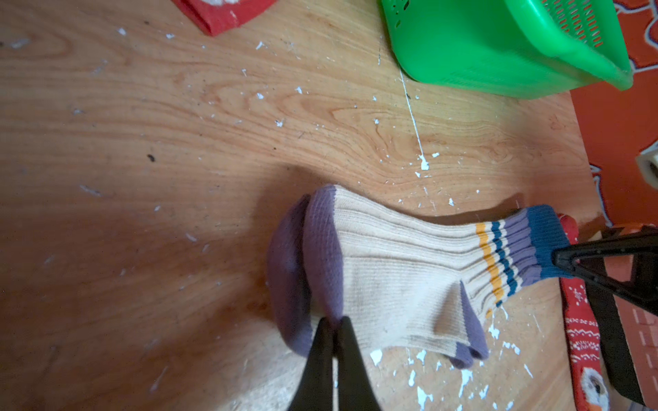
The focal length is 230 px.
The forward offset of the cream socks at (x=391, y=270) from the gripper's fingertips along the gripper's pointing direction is 4.8 cm.
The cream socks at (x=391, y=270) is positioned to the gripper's right.
